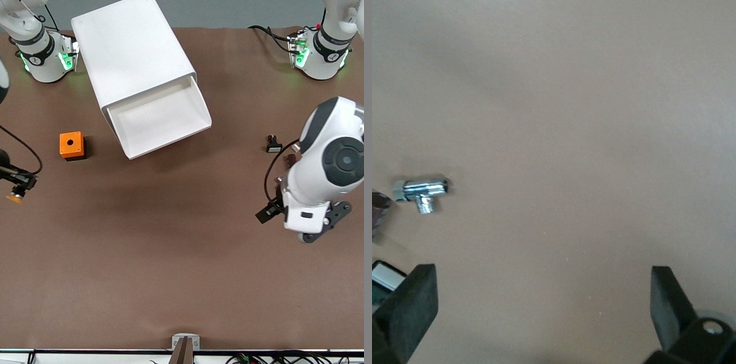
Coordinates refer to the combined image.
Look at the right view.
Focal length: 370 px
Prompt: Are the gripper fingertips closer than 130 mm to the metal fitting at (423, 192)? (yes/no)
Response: No.

